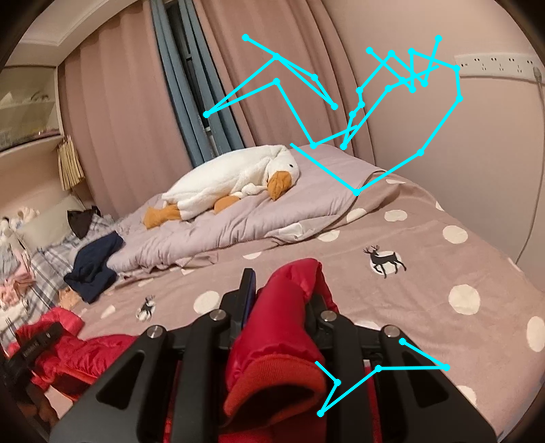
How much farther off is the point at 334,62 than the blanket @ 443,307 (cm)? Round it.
Estimated 85 centimetres.
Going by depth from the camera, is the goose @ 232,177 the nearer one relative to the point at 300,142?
yep
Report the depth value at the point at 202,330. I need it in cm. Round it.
It's 7 centimetres away.
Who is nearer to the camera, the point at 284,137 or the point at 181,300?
Going with the point at 181,300.
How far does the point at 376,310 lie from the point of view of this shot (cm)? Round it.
Roughly 29 centimetres.
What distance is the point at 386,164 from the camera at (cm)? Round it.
Depth: 127 centimetres.
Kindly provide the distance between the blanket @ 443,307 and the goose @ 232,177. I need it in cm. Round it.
Looks like 76 centimetres.
